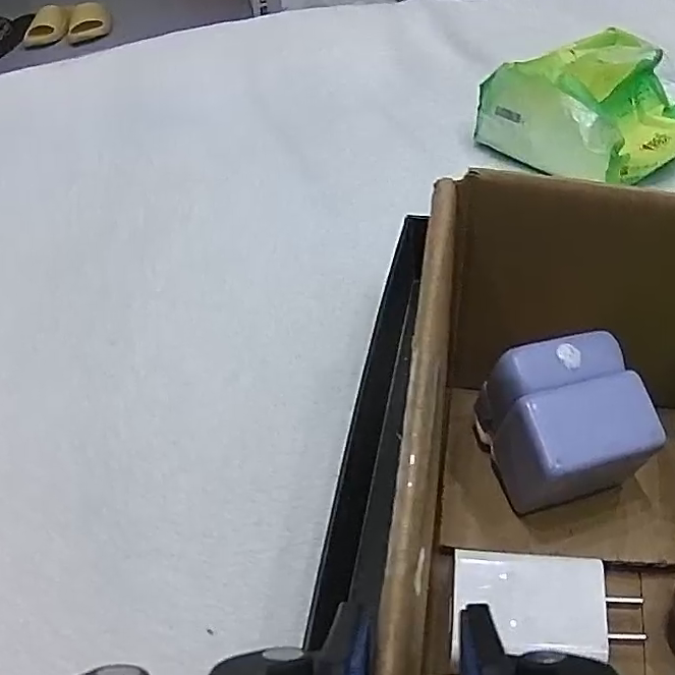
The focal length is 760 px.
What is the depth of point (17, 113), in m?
0.445
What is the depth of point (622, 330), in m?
0.243
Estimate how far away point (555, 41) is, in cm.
49.5
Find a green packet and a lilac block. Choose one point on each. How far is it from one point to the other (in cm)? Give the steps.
Green packet: at (588, 109), depth ≈ 35.1 cm
Lilac block: at (571, 440), depth ≈ 21.2 cm
Gap across the image ≈ 17.2 cm
Depth gap = 35.1 - 21.2 = 13.9 cm
Straight-line distance = √(gap across the image² + depth gap²) = √(17.2² + 13.9²) = 22.1 cm
